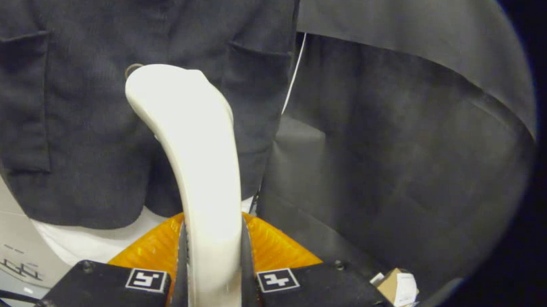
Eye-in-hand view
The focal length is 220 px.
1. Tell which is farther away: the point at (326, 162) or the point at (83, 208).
The point at (326, 162).
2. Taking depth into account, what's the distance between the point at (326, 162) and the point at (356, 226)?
315 millimeters.
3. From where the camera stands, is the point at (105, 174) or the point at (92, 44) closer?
The point at (92, 44).
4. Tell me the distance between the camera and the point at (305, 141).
863 millimeters.
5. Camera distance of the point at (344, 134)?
739 millimeters.
